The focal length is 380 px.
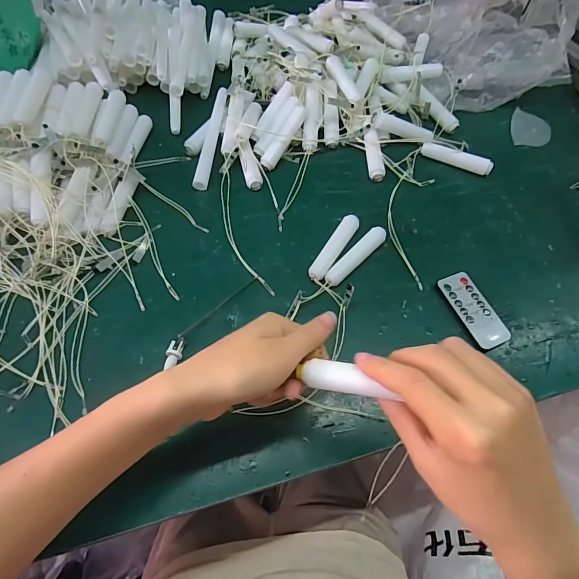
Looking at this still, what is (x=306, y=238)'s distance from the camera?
436 millimetres

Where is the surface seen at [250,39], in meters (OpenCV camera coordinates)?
(-0.059, -0.386, 0.591)

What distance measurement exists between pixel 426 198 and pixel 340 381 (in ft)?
1.07

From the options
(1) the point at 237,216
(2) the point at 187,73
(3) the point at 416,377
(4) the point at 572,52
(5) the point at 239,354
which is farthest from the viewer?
(4) the point at 572,52

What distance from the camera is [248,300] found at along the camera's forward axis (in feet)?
1.30

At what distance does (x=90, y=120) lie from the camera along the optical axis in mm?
457

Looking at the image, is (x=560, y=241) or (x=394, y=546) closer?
(x=560, y=241)

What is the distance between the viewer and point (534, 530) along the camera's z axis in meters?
0.19

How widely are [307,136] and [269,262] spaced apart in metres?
0.19

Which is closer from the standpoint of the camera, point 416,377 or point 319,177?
point 416,377

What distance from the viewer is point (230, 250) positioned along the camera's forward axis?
1.390ft

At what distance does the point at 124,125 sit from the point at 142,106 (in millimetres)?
60

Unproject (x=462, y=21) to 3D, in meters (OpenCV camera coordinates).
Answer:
(0.253, -0.392, 0.559)

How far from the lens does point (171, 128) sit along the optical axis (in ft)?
1.63

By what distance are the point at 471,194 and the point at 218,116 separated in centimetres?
33.8

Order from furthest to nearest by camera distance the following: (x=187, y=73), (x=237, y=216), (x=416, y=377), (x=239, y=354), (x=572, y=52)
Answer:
(x=572, y=52), (x=187, y=73), (x=237, y=216), (x=239, y=354), (x=416, y=377)

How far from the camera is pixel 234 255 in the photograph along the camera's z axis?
421mm

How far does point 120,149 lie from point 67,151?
0.191 feet

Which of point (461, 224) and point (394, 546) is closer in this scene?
point (461, 224)

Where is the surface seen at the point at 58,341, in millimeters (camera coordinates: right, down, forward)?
(-220, 49, 364)

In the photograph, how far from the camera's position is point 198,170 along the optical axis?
0.46 metres

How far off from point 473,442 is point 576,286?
352 millimetres

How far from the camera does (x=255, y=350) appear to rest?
0.24 m
